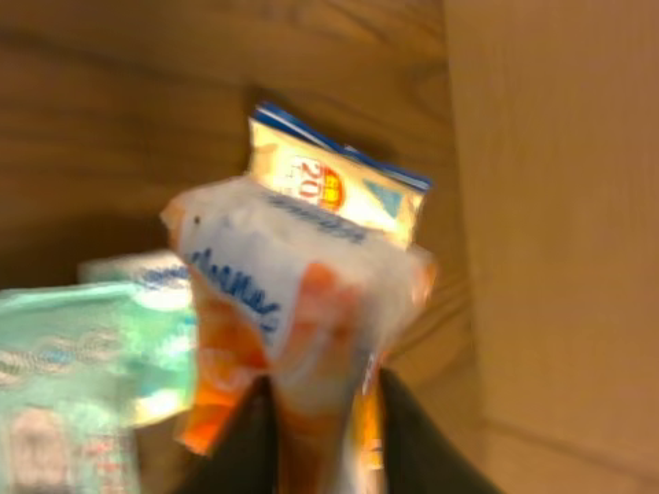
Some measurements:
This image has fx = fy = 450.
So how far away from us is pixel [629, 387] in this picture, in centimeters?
35.5 cm
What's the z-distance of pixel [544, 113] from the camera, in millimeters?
364 mm
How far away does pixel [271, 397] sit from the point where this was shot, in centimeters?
8.1 cm
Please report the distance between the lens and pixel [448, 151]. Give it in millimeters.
412 mm
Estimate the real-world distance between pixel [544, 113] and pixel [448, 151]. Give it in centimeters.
8.3 cm
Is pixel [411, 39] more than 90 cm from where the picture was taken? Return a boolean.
false
